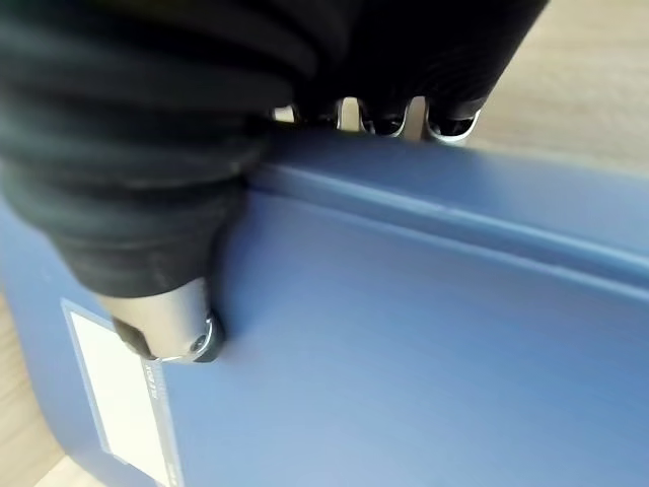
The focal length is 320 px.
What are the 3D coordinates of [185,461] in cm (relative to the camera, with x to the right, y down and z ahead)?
(-5.4, 8.9, 14.0)

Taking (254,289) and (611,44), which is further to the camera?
(611,44)

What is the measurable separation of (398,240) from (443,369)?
0.033 m

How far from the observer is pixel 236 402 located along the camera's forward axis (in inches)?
4.51

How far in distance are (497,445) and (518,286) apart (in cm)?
4.4

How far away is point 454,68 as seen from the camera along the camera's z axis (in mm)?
75

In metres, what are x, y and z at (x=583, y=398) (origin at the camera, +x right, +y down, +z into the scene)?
(0.057, 0.029, 0.066)

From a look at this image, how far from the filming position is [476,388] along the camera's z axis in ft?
0.238

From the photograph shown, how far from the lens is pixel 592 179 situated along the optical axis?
70 mm

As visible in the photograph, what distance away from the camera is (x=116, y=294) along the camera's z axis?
0.076m

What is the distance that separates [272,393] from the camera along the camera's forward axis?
106mm

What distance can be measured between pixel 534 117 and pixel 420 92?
0.117 metres

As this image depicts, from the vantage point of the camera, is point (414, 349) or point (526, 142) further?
point (526, 142)

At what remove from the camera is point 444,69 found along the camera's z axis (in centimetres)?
7.4

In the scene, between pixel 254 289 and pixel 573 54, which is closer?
pixel 254 289

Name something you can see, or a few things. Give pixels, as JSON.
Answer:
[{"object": "white label", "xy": [111, 397]}, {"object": "blue folder", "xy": [406, 345]}]

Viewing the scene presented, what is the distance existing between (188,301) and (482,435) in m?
0.080

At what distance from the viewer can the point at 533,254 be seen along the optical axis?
0.057 metres
